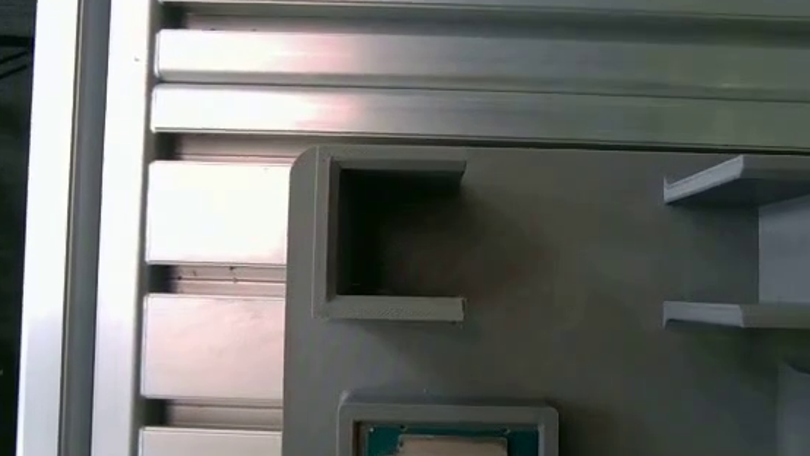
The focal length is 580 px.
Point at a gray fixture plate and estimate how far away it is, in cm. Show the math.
Position in the image: (563, 246)
Endpoints: (286, 364), (778, 380)
Apparent size = √((778 − 286)² + (380 − 364)²) = 492 px
Physical size ≈ 14.0 cm
Distance = focal length × physical size / apparent size = 580 × 14.0 / 492 = 16.5 cm
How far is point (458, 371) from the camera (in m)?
0.164
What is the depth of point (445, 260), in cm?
16.5
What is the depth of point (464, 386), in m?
0.164
